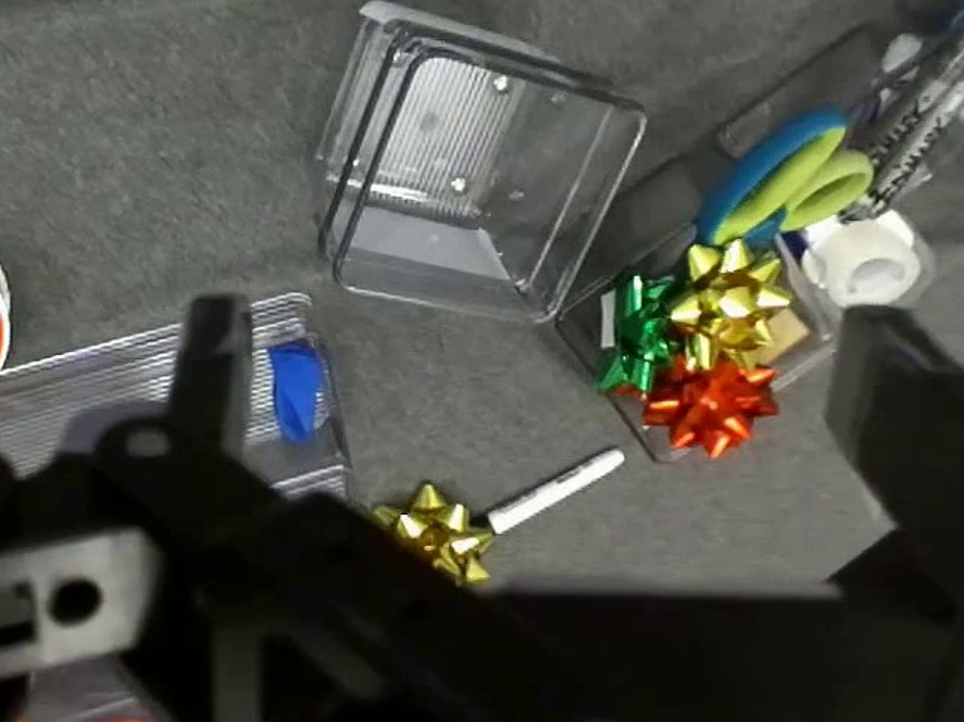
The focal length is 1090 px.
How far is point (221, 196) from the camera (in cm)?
51.6
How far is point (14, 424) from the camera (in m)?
0.542
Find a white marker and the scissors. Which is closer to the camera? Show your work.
White marker: pixel (517, 510), depth: about 65.7 cm
Scissors: pixel (802, 178), depth: about 51.4 cm
Comparison: 51.4 < 65.7
Closer: scissors
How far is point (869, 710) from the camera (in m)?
0.083
